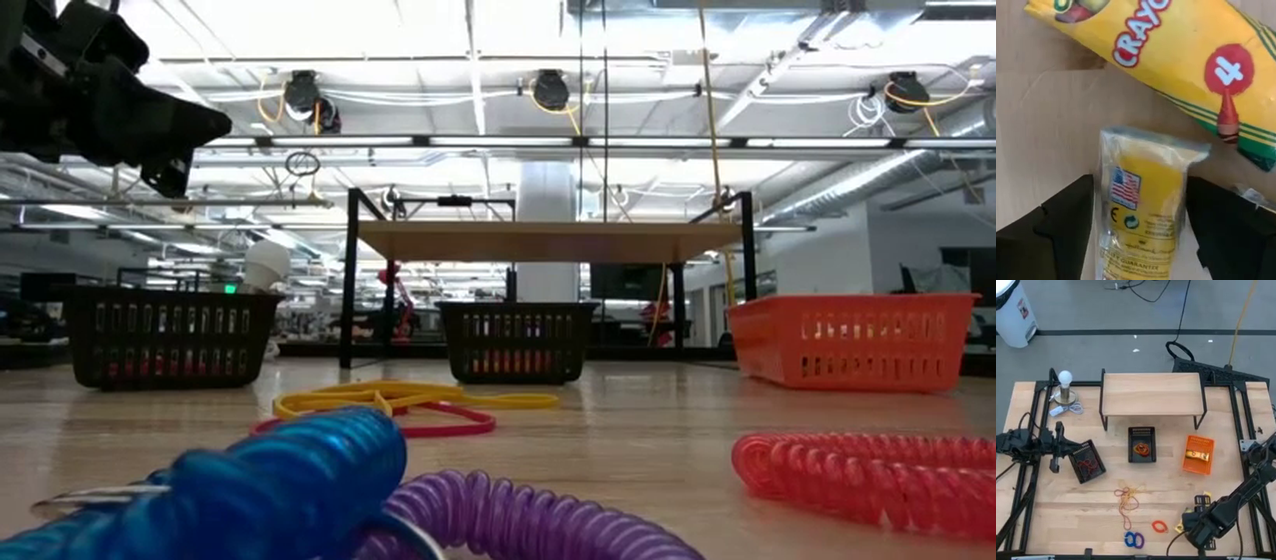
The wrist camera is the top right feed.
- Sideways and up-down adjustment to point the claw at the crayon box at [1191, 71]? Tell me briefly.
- Slide 1.0 cm to the right and 5.0 cm up.
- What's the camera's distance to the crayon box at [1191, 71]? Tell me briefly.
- It's about 6.6 cm away.
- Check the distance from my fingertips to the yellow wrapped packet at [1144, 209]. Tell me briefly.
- That's about 2.5 cm.
